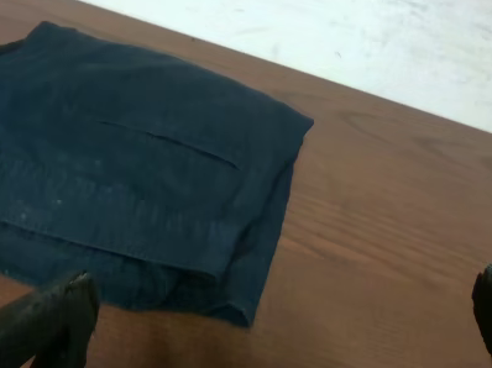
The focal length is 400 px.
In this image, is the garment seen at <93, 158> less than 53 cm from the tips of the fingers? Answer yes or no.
yes
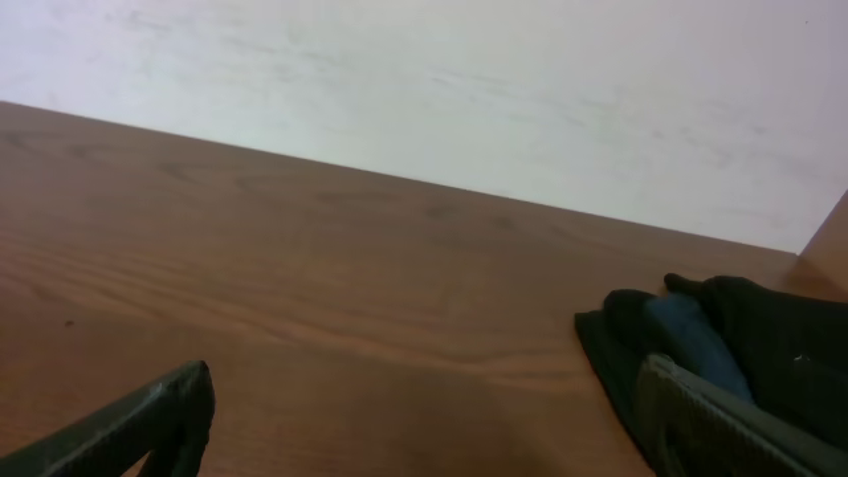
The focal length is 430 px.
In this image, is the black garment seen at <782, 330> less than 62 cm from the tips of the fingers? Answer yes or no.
yes
